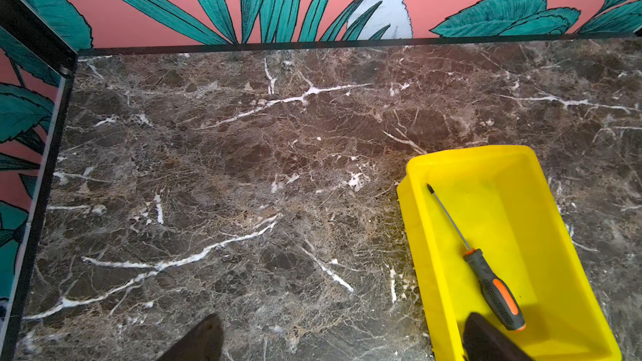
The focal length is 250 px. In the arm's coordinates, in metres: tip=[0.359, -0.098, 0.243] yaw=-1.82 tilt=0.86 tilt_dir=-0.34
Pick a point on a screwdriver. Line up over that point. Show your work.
Screwdriver: pixel (495, 291)
Where the gripper would land: (320, 306)
Error right in the picture ≈ 0.209 m
Error up in the picture ≈ 0.014 m
Picture right, in the arm's axes = (cos(yaw), sin(yaw)) = (cos(-1.82), sin(-1.82)) = (-0.247, -0.969)
Picture up, in the arm's axes = (-sin(yaw), cos(yaw)) = (0.969, -0.247)
Move = error right * picture right + error up * picture up = 0.209 * (-0.247, -0.969) + 0.014 * (0.969, -0.247) = (-0.038, -0.206) m
Goal = tip + move = (0.359, -0.098) + (-0.038, -0.206) = (0.321, -0.304) m
Length of the move = sqrt((-0.038)^2 + (-0.206)^2) = 0.209 m
Lined up before the move (within 0.02 m)? 0.209 >= 0.02, so no
